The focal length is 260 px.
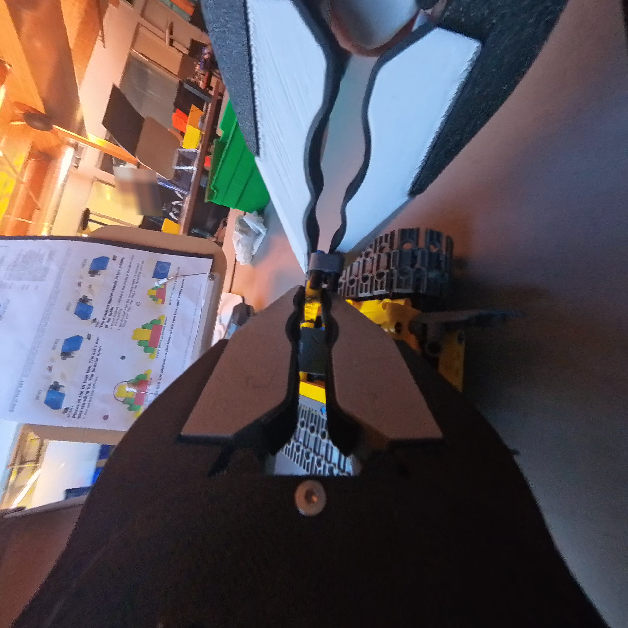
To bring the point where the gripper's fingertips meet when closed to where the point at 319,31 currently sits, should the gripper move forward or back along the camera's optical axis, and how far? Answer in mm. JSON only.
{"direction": "back", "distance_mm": 79}

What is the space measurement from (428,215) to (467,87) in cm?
12.8

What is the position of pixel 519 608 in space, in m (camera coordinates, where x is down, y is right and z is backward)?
(0.043, 0.030, -0.038)

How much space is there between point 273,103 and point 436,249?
4.17 inches

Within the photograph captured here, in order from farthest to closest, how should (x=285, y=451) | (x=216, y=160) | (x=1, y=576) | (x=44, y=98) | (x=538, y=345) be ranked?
(x=44, y=98) → (x=216, y=160) → (x=1, y=576) → (x=285, y=451) → (x=538, y=345)

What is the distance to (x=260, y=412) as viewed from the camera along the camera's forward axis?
69 millimetres

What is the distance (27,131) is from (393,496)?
25.847ft

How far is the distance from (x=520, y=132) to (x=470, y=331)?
11.9 centimetres

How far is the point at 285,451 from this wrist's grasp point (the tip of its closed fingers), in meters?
0.126

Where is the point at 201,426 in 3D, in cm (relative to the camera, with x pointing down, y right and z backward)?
(2.8, -2.8, -6.6)

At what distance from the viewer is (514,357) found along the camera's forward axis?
0.434 ft

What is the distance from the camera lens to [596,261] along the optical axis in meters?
0.115

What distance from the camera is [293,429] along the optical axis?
0.256ft

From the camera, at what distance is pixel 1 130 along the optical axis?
437.4cm

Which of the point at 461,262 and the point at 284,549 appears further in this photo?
the point at 461,262

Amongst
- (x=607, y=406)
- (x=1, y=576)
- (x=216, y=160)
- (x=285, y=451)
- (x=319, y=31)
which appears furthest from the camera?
(x=216, y=160)

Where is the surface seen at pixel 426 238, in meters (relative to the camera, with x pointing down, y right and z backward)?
(-0.042, 0.062, -0.147)

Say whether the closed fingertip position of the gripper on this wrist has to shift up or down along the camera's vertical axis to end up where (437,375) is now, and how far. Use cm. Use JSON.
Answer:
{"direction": "down", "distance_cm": 3.4}

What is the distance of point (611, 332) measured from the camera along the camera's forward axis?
107 mm

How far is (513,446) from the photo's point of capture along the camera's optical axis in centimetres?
12.5

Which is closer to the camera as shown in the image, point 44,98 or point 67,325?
point 67,325

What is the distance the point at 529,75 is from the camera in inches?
6.11

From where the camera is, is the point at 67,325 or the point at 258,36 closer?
the point at 258,36

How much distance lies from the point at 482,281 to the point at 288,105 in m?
0.134

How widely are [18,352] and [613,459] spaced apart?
635 millimetres

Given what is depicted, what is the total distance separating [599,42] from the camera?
13.1 cm

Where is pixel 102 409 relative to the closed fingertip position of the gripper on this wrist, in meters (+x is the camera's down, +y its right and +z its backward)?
(0.155, -0.308, -0.232)
